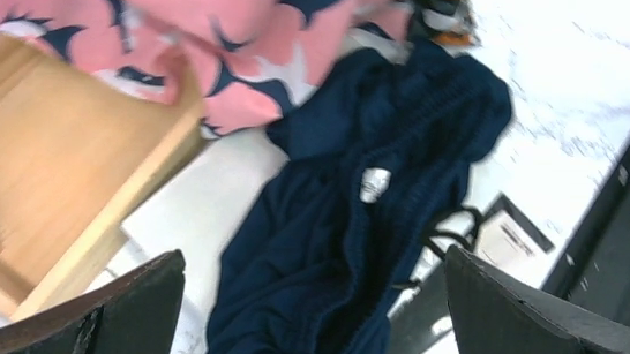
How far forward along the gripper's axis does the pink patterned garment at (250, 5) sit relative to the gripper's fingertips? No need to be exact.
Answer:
~20 centimetres
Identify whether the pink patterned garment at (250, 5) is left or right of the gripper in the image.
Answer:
left
